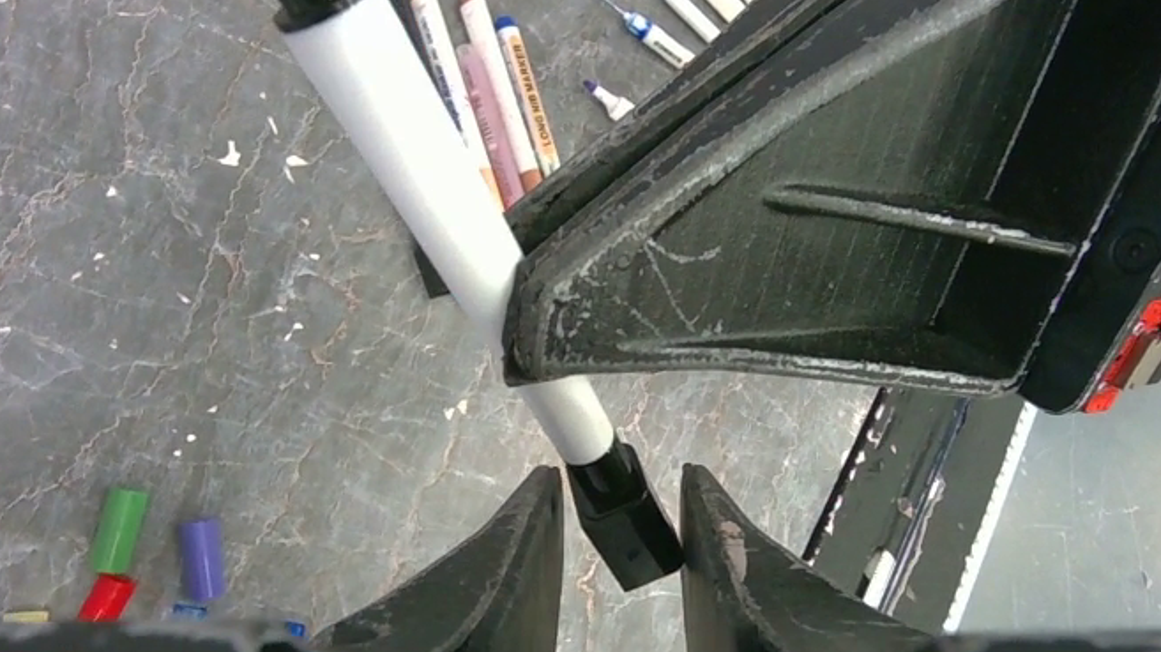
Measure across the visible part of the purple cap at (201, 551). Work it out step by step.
Physical span ≈ 3.1 cm
Edges: (199, 520), (205, 601)
Span in the image = √((205 - 199)² + (601 - 520)²) = 81 px
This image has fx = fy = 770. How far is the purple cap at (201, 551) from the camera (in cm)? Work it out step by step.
Distance = focal length × physical span / span in the image = 770 × 3.1 / 81 = 29.5 cm
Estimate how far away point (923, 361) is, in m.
0.114
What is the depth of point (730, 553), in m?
0.097
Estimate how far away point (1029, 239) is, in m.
0.106
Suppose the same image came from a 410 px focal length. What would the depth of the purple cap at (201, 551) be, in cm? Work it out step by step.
Distance = focal length × physical span / span in the image = 410 × 3.1 / 81 = 15.7 cm
